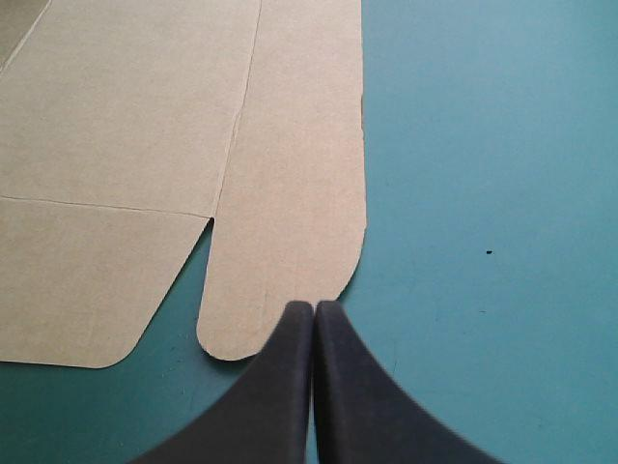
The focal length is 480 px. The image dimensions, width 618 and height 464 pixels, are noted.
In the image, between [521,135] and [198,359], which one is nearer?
[198,359]

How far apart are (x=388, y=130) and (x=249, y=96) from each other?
0.115m

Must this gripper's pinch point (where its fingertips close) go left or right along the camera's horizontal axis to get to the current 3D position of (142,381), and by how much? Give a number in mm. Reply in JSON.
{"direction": "left", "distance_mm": 87}

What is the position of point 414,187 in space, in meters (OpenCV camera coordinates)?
(0.075, -0.016, 0.334)

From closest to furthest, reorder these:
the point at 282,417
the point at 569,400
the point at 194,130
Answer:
the point at 282,417 < the point at 569,400 < the point at 194,130

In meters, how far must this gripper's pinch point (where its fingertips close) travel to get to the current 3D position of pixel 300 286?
0.162

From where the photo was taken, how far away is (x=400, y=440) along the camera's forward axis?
65 mm

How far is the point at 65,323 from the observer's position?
0.266 meters

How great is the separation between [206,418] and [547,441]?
23.5 cm

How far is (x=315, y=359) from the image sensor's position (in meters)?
0.099

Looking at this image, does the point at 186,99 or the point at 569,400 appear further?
the point at 186,99

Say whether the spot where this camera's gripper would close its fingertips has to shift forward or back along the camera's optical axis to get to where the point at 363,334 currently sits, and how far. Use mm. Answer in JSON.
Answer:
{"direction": "forward", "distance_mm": 147}

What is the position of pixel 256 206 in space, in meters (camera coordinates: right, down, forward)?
(-0.034, -0.002, 0.317)

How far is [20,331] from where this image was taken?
0.262m

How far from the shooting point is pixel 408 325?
0.904 ft

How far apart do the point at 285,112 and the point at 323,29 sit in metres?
0.111

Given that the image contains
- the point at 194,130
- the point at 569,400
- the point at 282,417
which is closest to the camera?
the point at 282,417

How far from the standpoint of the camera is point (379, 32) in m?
0.434

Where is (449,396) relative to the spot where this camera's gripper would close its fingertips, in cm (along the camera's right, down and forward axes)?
(7.3, 6.7, 13.1)

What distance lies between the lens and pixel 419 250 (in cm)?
30.4

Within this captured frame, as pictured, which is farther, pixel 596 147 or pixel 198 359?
pixel 596 147

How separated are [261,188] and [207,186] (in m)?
0.037

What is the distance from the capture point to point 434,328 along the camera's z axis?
0.902 ft

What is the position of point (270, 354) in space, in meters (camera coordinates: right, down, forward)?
(-0.007, 0.027, 0.091)

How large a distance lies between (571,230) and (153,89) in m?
0.323

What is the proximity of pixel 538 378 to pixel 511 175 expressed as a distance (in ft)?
0.466

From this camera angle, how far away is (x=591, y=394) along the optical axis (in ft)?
0.839
